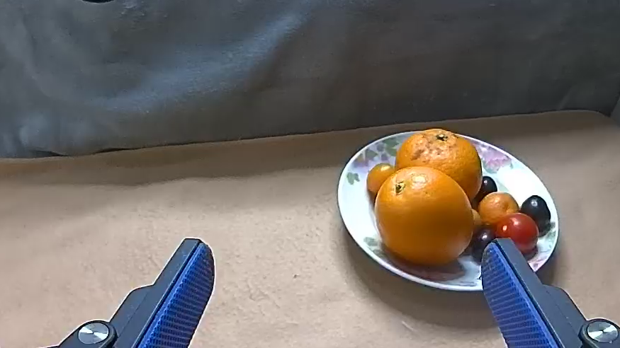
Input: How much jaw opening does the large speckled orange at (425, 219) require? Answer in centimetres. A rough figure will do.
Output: 6 centimetres.
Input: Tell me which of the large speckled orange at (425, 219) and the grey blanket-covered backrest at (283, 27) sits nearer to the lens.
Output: The large speckled orange.
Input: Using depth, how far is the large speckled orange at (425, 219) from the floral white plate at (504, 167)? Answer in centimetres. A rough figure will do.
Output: 15 centimetres.
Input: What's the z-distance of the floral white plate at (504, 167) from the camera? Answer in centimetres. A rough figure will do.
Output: 38 centimetres.
